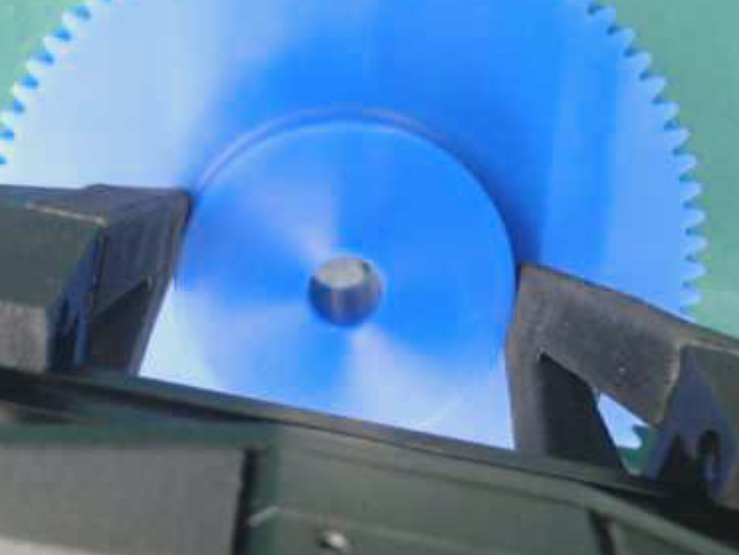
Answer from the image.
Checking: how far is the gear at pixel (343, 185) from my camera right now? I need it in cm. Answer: 17.3 cm
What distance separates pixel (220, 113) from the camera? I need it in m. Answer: 0.174 m
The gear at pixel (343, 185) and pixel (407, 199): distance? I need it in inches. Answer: 0.3 in
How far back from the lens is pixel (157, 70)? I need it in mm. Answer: 173 mm
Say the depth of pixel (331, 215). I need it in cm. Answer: 17.4 cm
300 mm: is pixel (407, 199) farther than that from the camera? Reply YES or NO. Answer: NO
